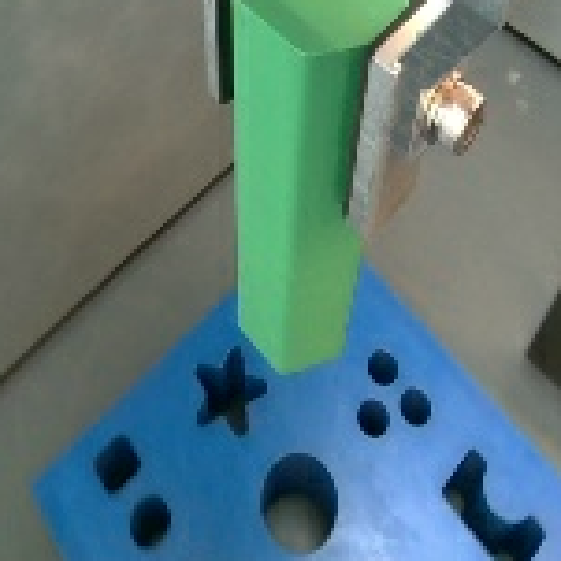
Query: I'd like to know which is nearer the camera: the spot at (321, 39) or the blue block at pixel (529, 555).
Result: The spot at (321, 39).
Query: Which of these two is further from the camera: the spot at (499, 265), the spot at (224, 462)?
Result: The spot at (499, 265).
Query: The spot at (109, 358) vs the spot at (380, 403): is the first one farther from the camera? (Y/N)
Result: Y.
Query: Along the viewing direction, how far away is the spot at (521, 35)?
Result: 57.5 cm.
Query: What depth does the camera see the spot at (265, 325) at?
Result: 18.7 cm.
